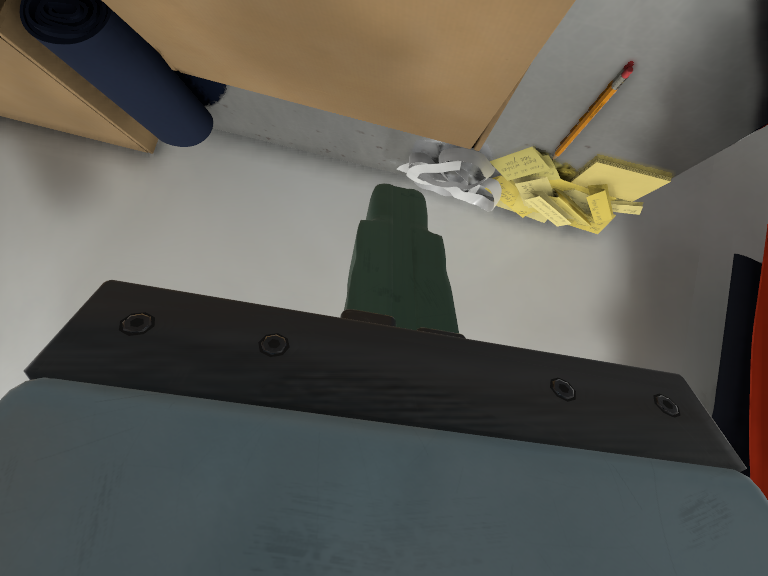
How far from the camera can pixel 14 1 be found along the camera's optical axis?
0.44m

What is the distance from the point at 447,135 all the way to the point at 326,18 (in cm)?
18.0

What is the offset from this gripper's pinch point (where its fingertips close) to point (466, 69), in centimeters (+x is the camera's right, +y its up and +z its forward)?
(5.3, 12.1, 11.2)

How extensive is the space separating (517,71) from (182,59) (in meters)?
0.33

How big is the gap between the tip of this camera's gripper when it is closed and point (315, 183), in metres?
0.60

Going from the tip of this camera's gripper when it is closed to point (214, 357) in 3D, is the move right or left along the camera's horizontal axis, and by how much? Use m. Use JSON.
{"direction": "left", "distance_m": 0.030}

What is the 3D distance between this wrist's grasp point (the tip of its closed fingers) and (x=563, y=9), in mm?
142

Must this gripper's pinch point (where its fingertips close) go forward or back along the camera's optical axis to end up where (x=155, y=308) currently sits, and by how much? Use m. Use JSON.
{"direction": "back", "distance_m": 0.089}

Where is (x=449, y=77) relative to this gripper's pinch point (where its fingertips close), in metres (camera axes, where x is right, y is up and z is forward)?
(0.044, 0.124, 0.128)

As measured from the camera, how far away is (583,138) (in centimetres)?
46.8

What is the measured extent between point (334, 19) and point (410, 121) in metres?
0.15

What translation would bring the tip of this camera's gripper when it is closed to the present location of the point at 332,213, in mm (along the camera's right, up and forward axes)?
(-101, 108, 553)

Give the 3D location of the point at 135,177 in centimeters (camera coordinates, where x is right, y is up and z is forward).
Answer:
(-47.4, 21.1, 71.4)

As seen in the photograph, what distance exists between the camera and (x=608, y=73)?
14.36 inches

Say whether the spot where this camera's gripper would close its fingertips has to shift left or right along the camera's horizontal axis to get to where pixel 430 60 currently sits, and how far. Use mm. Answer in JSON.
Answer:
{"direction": "right", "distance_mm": 28}

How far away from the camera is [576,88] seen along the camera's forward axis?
0.39 meters

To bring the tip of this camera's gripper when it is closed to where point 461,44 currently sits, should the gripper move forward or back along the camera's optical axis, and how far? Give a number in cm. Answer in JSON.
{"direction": "forward", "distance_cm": 8.6}

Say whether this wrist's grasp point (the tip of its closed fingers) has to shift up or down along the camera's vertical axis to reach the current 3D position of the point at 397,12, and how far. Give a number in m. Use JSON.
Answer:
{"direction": "up", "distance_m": 0.131}

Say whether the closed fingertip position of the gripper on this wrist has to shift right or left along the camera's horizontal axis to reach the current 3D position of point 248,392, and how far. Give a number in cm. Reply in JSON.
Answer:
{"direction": "left", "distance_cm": 2.3}

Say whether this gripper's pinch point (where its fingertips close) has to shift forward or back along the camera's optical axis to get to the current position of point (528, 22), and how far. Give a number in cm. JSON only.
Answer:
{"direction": "forward", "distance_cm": 5.2}
